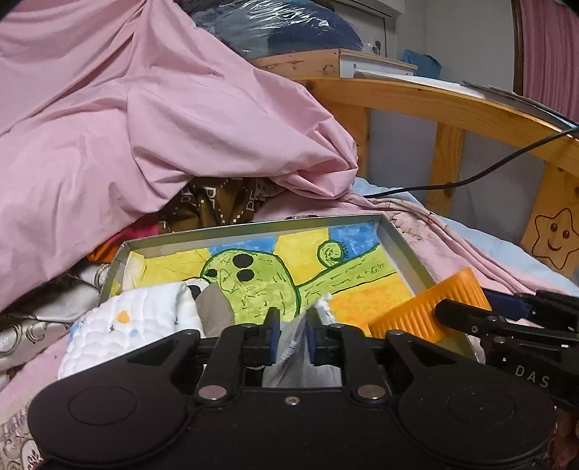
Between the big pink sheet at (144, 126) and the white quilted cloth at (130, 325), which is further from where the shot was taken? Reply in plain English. It would be the big pink sheet.
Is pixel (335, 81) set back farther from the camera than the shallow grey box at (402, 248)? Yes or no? yes
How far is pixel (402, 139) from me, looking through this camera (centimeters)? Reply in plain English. Its depth is about 44.2 centimetres.
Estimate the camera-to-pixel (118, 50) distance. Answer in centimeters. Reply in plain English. That's 61.3 centimetres.
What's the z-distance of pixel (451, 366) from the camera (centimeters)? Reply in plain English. Depth: 6.4 centimetres.
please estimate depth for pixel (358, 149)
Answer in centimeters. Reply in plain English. The camera is 50.8 centimetres from pixel (358, 149).
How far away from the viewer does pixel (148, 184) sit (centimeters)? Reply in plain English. 33.9 centimetres from the camera.
